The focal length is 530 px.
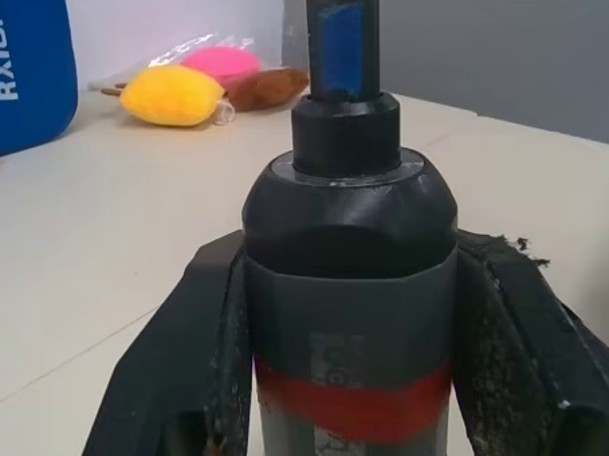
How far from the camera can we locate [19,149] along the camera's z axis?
460mm

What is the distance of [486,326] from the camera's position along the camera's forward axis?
7.3 centimetres

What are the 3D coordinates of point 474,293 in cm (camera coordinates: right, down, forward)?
(2.4, 0.9, 7.7)

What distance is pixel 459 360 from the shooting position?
8.4 centimetres

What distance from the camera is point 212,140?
507 millimetres

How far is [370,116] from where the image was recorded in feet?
0.240

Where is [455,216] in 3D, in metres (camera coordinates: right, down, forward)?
(0.023, -0.002, 0.080)

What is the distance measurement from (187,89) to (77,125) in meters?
0.120

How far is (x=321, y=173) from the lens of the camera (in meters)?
0.076

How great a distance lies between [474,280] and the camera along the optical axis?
3.04 inches

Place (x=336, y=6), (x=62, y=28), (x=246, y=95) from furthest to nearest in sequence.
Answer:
(x=246, y=95)
(x=62, y=28)
(x=336, y=6)

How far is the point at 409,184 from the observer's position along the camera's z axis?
74 millimetres

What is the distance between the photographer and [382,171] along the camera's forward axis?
76 mm

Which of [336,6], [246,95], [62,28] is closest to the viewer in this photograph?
[336,6]

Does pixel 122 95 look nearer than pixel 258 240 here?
No

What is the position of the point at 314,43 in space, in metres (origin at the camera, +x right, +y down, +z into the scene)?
(0.001, -0.026, 0.074)

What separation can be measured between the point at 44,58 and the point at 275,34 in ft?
1.654

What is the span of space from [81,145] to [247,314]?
45.5cm

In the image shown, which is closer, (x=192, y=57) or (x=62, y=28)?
(x=62, y=28)

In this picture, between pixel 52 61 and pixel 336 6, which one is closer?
pixel 336 6

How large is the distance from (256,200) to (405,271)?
0.024 metres
